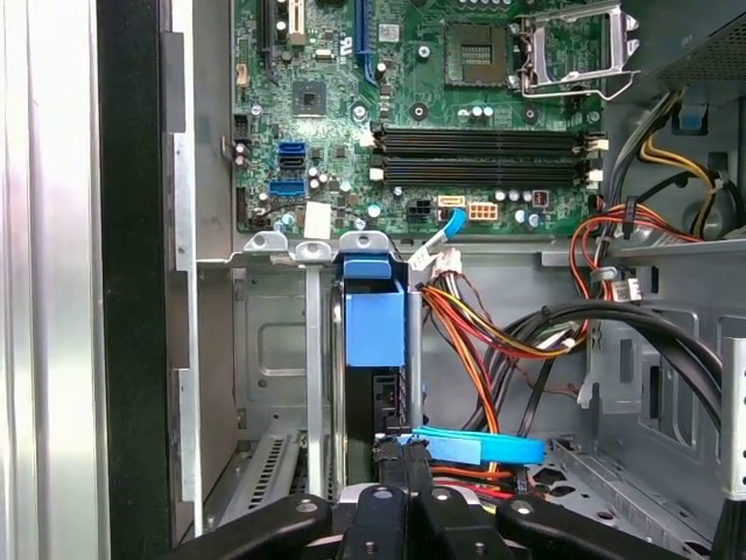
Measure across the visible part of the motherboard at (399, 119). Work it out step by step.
Real size ≈ 24.6 cm
Edges: (233, 119), (599, 119)
Apparent size = 599 − 233 = 366 px
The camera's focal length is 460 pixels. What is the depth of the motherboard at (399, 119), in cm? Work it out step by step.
Distance from the camera = focal length × real size ÷ apparent size = 460 × 24.6 ÷ 366 = 30.9 cm
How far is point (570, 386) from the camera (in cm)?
33.2
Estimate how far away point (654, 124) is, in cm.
30.0
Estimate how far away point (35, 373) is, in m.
0.31
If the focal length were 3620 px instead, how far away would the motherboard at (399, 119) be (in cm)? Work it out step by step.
Distance from the camera = focal length × real size ÷ apparent size = 3620 × 24.6 ÷ 366 = 243.3 cm
